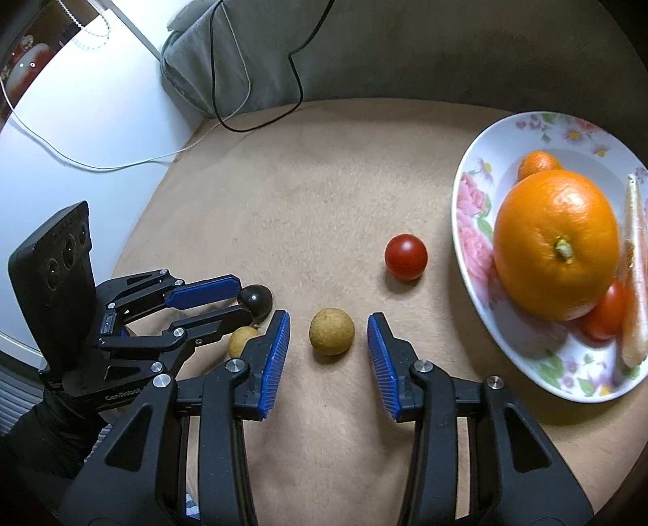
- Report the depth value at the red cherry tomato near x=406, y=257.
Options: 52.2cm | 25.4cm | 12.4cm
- 12.4cm
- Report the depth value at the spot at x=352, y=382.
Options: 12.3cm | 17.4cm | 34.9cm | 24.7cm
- 12.3cm
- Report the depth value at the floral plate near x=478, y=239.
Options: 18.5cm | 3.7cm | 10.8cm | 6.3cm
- 10.8cm
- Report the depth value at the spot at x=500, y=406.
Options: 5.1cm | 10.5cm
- 5.1cm
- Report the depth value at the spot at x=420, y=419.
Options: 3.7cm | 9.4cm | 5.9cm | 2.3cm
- 5.9cm
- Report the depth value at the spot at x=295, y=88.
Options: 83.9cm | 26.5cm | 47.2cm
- 26.5cm
